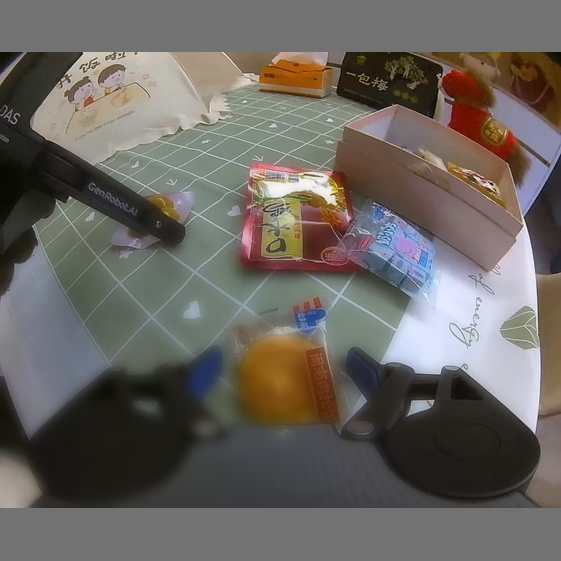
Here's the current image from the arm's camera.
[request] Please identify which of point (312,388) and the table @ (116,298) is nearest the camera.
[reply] point (312,388)
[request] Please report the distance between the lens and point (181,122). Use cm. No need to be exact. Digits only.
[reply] 35
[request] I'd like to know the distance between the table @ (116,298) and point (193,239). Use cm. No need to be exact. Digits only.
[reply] 8
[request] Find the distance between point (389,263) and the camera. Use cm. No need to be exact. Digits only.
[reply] 18
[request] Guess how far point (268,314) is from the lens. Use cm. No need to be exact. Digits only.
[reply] 17
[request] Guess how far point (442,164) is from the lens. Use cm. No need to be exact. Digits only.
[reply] 28
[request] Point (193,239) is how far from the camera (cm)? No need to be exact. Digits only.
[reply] 22
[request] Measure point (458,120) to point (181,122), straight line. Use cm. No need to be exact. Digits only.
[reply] 49
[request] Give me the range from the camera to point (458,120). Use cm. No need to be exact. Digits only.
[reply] 32
